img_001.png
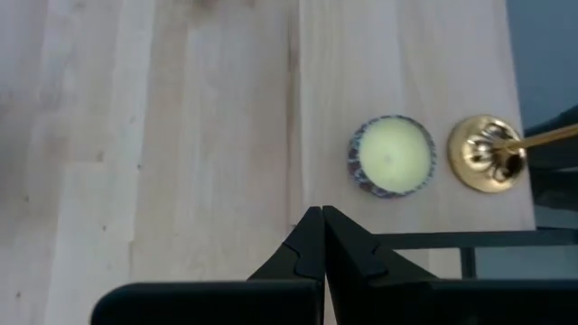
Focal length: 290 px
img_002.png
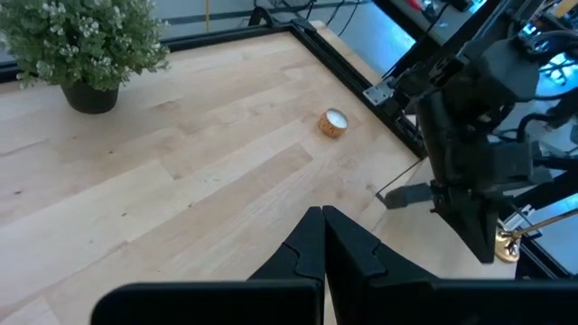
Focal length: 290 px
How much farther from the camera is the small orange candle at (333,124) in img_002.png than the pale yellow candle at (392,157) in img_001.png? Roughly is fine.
421 millimeters

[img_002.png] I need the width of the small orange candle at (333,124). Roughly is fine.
~63 millimeters

